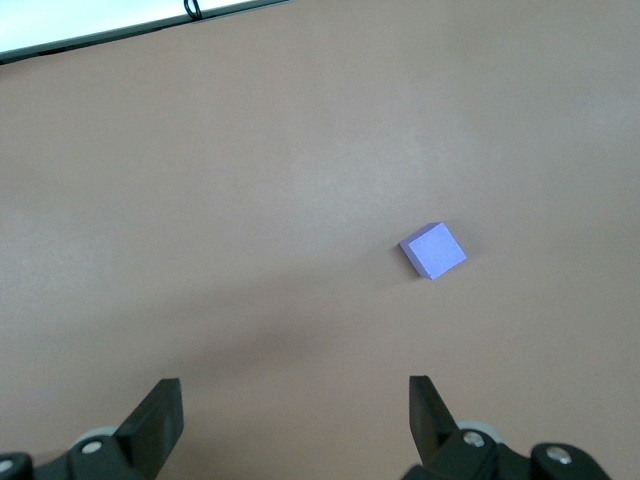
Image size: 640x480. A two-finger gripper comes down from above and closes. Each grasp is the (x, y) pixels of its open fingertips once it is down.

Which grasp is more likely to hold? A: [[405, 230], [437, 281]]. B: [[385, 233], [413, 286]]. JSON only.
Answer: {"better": "A", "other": "misses"}

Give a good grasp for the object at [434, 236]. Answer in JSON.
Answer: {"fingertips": [[418, 222], [446, 274]]}

